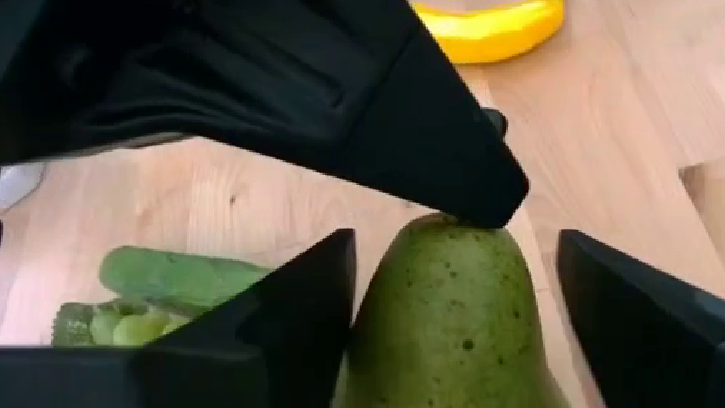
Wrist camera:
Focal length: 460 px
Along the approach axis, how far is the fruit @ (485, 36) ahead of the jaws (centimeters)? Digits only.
24.0

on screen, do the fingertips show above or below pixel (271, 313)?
above

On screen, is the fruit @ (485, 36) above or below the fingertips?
above

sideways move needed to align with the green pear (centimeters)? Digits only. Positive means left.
0.5

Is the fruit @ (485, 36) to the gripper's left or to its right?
right

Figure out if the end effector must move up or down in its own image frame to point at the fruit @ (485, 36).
up

